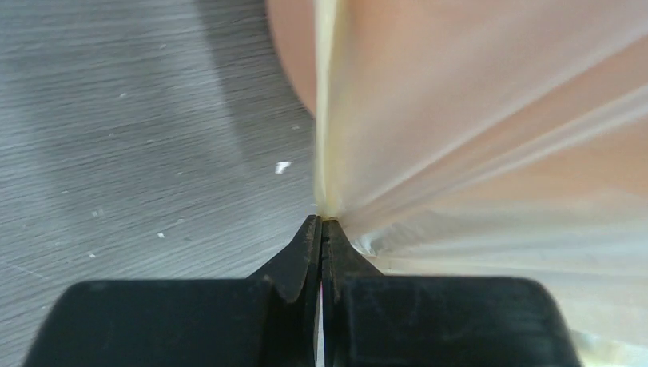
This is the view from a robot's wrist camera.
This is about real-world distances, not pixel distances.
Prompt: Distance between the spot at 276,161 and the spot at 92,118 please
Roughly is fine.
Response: About 102 millimeters

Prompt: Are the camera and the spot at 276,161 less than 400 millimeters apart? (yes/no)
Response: Yes

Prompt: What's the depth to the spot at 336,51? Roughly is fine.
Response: About 212 millimeters

